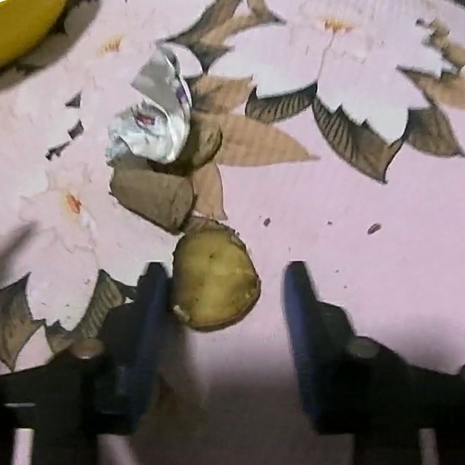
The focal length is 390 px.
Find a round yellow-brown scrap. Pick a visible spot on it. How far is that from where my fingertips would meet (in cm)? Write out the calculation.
Where the fingertips would meet: at (225, 286), depth ≈ 12.9 cm
Round yellow-brown scrap: at (217, 289), depth ≈ 11.8 cm
Forward = object depth - fingertip depth = 11.8 - 12.9 = -1.1 cm
Right of the fingertips ≈ -0.3 cm
Down from the fingertips ≈ -0.2 cm
Distance = sqrt(forward^2 + right^2 + down^2) = sqrt((-1.1)^2 + (-0.3)^2 + (-0.2)^2) = 1.2 cm
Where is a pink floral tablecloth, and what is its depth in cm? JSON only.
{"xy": [419, 252], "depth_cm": 12.0}
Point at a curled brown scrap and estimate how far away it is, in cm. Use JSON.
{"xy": [154, 192], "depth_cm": 13.8}
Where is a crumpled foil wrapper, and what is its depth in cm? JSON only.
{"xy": [154, 119], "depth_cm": 15.2}
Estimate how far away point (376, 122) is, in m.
0.150
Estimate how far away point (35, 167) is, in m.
0.167
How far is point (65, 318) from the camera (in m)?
0.121
